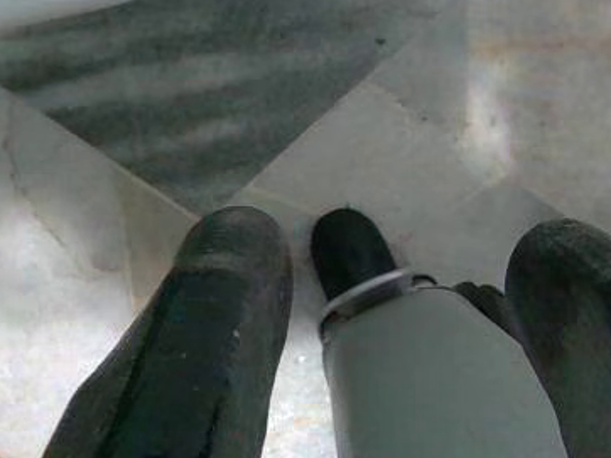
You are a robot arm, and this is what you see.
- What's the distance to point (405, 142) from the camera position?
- Point (405, 142) sits about 65.4 cm away.
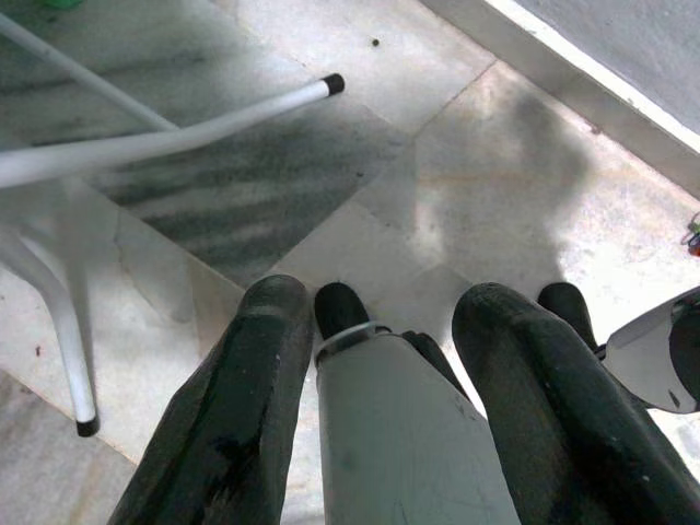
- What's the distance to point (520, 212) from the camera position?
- Point (520, 212) sits about 66.5 cm away.
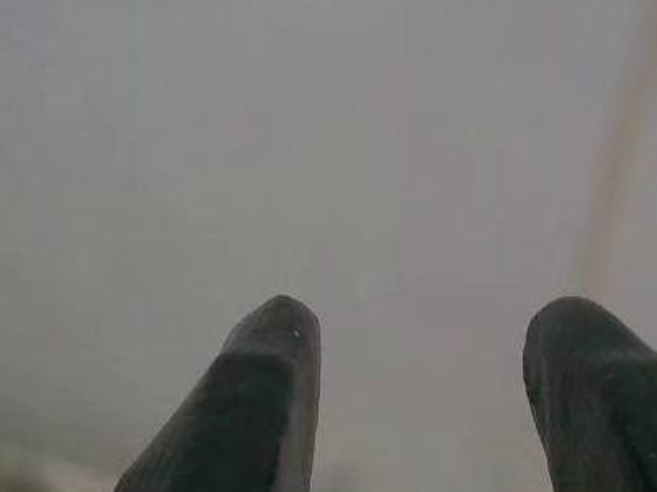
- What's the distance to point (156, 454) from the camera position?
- Point (156, 454) sits about 6.4 cm away.
